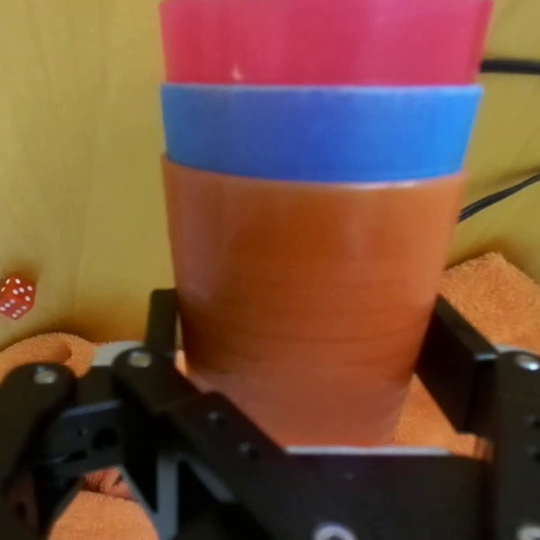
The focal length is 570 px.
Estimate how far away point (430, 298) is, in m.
0.132
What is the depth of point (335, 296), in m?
0.118
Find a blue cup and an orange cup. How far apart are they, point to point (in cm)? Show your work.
Blue cup: at (314, 134), depth ≈ 10.3 cm
Orange cup: at (311, 257), depth ≈ 11.4 cm
Gap in the image plane ≈ 2.2 cm
Depth gap = 11.4 − 10.3 = 1.1 cm
Total distance = √(gap in the image plane² + depth gap²) = √(2.2² + 1.1²) = 2.5 cm
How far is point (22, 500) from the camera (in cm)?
8.8
